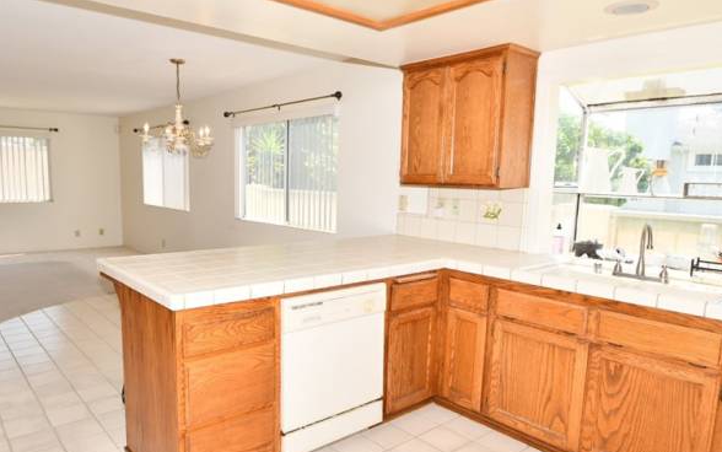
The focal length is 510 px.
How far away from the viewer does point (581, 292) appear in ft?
7.74

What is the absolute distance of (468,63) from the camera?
307 cm

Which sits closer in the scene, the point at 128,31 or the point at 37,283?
the point at 128,31

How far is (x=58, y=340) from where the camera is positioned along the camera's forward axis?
12.6ft

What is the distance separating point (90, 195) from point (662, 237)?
8267 millimetres

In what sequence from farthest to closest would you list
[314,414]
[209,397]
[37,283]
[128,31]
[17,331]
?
1. [37,283]
2. [17,331]
3. [128,31]
4. [314,414]
5. [209,397]

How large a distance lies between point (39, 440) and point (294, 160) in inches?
127

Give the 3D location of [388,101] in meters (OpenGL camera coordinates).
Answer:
(0.20, 0.93, -3.87)

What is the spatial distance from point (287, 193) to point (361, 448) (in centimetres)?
304

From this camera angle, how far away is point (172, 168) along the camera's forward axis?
7152mm

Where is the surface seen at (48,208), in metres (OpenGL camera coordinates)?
(-5.12, 0.29, -8.05)

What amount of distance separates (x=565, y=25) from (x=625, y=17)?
26 centimetres

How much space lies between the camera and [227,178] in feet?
19.0

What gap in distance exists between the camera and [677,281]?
256 centimetres

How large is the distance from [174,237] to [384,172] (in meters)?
4.27

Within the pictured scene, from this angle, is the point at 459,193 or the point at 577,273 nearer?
the point at 577,273

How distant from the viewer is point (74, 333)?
13.2ft

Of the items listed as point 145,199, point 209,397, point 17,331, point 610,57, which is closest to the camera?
point 209,397

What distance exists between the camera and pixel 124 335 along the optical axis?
7.58 feet

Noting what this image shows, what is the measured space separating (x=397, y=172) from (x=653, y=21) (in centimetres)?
184

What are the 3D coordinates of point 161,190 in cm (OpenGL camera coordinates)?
(-308, 54, -767)

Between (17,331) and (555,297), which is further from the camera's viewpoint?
(17,331)

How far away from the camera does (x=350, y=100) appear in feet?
13.7
